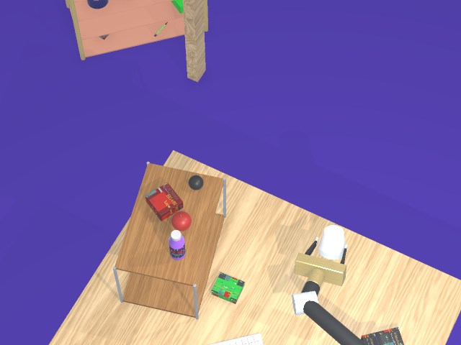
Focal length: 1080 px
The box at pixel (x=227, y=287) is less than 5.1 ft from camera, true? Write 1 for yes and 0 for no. 0
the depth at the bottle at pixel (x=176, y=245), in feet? ~10.4 ft
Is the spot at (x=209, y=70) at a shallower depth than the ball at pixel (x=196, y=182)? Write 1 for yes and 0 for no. 0
